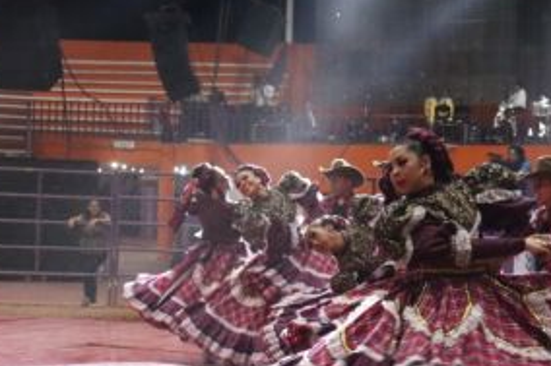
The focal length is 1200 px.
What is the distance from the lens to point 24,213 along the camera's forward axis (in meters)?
19.9

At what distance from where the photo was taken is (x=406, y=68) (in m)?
26.7

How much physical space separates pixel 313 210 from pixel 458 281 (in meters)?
4.83

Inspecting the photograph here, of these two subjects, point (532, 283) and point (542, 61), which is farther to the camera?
point (542, 61)

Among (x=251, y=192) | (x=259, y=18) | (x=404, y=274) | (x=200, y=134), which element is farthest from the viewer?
(x=259, y=18)

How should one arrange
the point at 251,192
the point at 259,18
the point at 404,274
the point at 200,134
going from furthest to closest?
the point at 259,18, the point at 200,134, the point at 251,192, the point at 404,274

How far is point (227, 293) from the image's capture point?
29.3 ft

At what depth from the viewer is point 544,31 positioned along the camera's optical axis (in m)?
25.7

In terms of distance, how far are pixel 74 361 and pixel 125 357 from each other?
1.48ft

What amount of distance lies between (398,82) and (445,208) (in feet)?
72.9

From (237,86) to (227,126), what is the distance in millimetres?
5607

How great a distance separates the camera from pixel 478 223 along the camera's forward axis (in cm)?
467

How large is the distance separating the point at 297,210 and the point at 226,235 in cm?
60

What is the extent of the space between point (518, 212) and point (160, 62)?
16623 mm

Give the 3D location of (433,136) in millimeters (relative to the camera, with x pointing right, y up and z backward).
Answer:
(629, 187, -4748)

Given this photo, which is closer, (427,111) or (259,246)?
(259,246)

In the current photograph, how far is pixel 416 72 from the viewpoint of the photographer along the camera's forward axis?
2665 cm

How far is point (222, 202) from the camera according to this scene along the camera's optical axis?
9.20m

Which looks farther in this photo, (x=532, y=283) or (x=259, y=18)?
(x=259, y=18)

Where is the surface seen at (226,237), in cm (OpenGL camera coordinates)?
(-37, -42, -921)

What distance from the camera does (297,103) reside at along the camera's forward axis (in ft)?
90.6

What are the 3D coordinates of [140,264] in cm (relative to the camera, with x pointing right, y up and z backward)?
(-250, -152, -2261)

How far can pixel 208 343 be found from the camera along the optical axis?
8.84 metres
